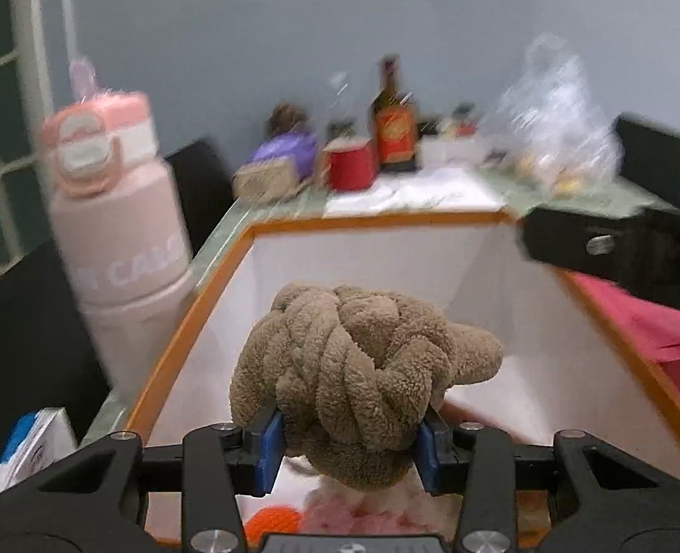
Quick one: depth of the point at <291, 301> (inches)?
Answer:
5.7 in
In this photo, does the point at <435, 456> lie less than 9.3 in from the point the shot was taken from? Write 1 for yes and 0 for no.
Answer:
1
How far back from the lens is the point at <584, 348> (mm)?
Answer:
214 mm
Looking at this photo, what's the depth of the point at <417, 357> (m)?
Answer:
0.130 m
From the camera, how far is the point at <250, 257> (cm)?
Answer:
35.6 cm
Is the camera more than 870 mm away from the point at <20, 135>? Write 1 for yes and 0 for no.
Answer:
1
